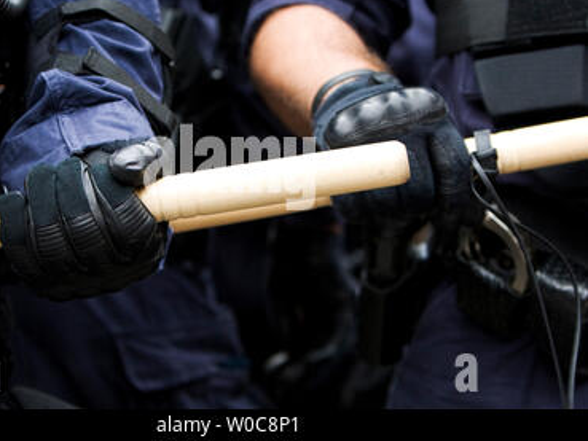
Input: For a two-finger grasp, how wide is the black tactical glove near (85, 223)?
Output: About 116 millimeters
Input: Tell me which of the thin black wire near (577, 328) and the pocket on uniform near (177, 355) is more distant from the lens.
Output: The pocket on uniform
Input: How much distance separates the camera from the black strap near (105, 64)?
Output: About 693 millimeters
